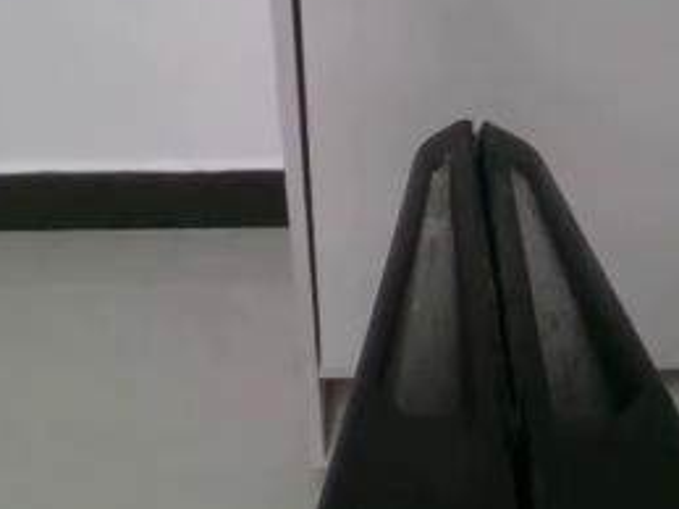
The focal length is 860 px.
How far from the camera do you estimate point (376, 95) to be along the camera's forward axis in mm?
317

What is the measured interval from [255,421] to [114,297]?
0.144 metres

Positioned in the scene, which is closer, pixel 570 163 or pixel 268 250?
pixel 570 163

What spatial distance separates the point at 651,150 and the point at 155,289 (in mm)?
399

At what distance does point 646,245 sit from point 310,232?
0.156 metres

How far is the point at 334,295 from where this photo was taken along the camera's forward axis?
0.407m

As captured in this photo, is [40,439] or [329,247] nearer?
[329,247]

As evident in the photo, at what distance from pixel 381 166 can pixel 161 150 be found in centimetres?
31.1

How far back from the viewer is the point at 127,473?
55.5cm

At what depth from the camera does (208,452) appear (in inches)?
22.18

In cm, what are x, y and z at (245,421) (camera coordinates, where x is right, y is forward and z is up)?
(-6.1, 57.5, -10.9)

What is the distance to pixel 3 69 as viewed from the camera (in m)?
0.568

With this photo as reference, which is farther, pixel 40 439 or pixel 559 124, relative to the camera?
pixel 40 439

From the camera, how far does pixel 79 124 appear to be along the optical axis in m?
0.602

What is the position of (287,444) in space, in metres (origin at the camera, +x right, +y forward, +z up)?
(-0.033, 0.564, -0.122)

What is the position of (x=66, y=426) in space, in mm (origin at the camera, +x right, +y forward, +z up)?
(-177, 575, -111)

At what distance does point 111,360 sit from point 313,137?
0.329 m

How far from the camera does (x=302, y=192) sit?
351 mm

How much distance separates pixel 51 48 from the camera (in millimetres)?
557

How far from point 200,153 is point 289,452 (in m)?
0.219

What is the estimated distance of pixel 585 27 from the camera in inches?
11.62
